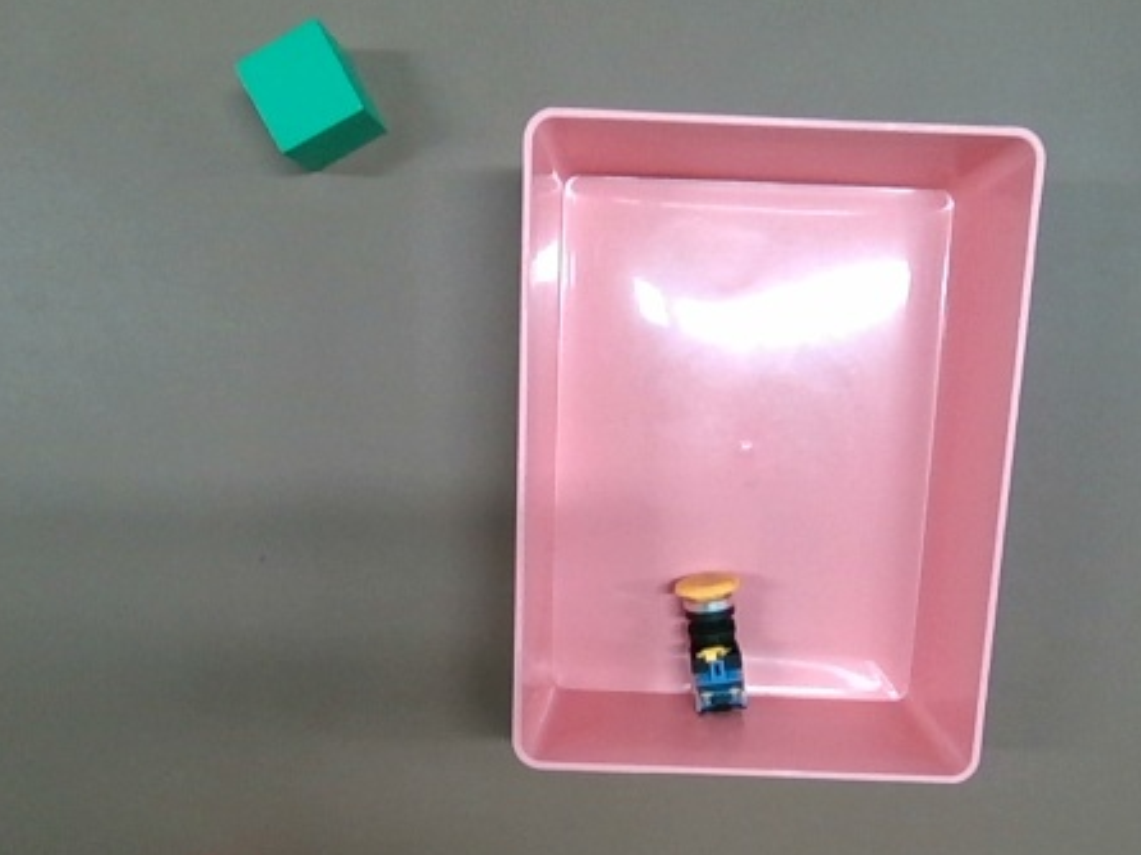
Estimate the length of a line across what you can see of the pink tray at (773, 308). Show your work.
True size ≈ 32.2 cm
Opposite edges: (757, 774), (785, 122)
Size in the image = √((785 − 757)² + (774 − 122)²) = 653 px
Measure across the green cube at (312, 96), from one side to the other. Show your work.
True size ≈ 5.3 cm
Opposite edges: (264, 124), (355, 72)
Size in the image = √((355 − 264)² + (124 − 72)²) = 105 px
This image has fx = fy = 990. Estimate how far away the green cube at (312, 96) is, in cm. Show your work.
Distance from the camera = focal length × true size ÷ size in the image = 990 × 5.3 ÷ 105 = 50.0 cm
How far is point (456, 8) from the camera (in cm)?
53.1
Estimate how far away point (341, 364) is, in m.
0.569
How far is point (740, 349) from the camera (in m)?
0.565
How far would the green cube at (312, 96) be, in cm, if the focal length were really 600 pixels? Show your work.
Distance from the camera = focal length × true size ÷ size in the image = 600 × 5.3 ÷ 105 = 30.3 cm
